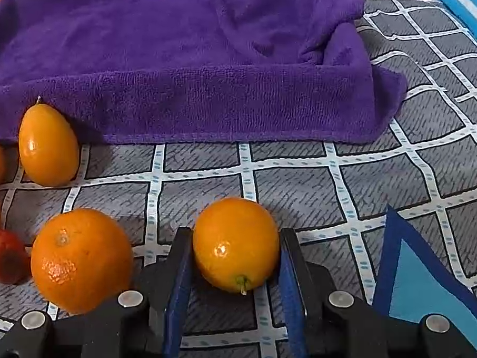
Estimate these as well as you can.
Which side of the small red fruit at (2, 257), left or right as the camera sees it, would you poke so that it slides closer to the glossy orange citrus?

Left

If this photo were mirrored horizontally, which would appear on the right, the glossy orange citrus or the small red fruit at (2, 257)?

The small red fruit

